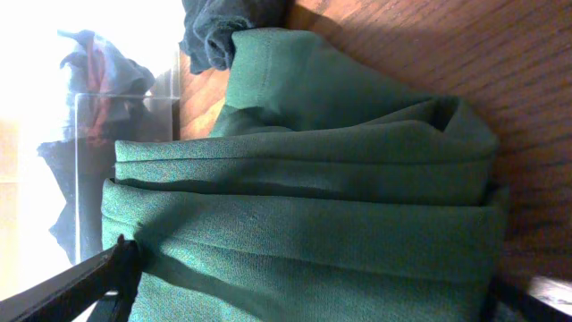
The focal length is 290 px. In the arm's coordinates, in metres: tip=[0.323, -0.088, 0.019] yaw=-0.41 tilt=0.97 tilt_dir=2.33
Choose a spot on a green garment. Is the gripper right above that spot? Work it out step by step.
Green garment: at (320, 216)
Going straight down, the gripper lands at: (282, 266)
Gap right in the image ≈ 0.026 m
Gap up in the image ≈ 0.025 m
Image right, in the arm's axes = (cos(yaw), sin(yaw)) = (cos(-0.41), sin(-0.41)) = (0.917, -0.399)
Image up, in the arm's axes = (-sin(yaw), cos(yaw)) = (0.399, 0.917)
Move = gap right * image right + gap up * image up = 0.026 * (0.917, -0.399) + 0.025 * (0.399, 0.917) = (0.034, 0.013) m
New position = tip + move = (0.323, -0.088) + (0.034, 0.013) = (0.357, -0.075) m
Distance to move = sqrt(0.034^2 + 0.013^2) = 0.036 m
Lined up (within 0.02 m)? 0.036 >= 0.02, so no
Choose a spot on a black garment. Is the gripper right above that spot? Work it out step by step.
Black garment: at (217, 17)
Going straight down, the gripper lands at: (282, 266)
Gap right in the image ≈ -0.067 m
Gap up in the image ≈ 0.101 m
Image right, in the arm's axes = (cos(yaw), sin(yaw)) = (cos(-0.41), sin(-0.41)) = (0.917, -0.399)
Image up, in the arm's axes = (-sin(yaw), cos(yaw)) = (0.399, 0.917)
Move = gap right * image right + gap up * image up = -0.067 * (0.917, -0.399) + 0.101 * (0.399, 0.917) = (-0.021, 0.119) m
New position = tip + move = (0.323, -0.088) + (-0.021, 0.119) = (0.302, 0.031) m
Distance to move = sqrt((-0.021)^2 + 0.119^2) = 0.121 m
Lined up (within 0.02 m)? 0.121 >= 0.02, so no
